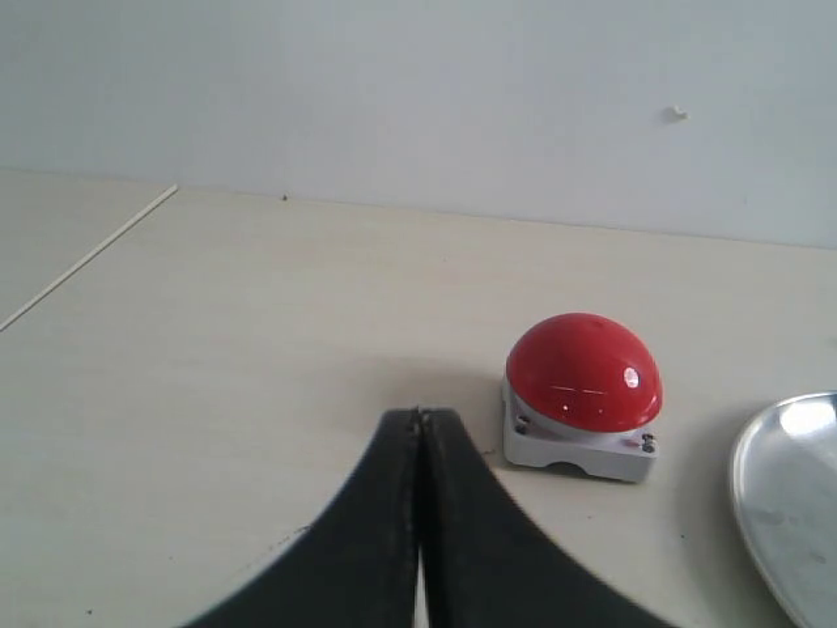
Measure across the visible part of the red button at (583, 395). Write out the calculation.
Actual span ≈ 9.1 cm
Opposite edges: (573, 465), (595, 314)
Span in the image = sqrt((595 - 573)^2 + (465 - 314)^2) = 153 px
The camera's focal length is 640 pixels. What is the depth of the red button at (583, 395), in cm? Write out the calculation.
Depth = focal length * actual span / span in the image = 640 * 9.1 / 153 = 38.1 cm
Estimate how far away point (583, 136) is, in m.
0.642
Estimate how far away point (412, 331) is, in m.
0.514
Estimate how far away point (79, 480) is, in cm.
36.7
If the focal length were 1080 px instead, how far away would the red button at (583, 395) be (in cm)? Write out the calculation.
Depth = focal length * actual span / span in the image = 1080 * 9.1 / 153 = 64.2 cm
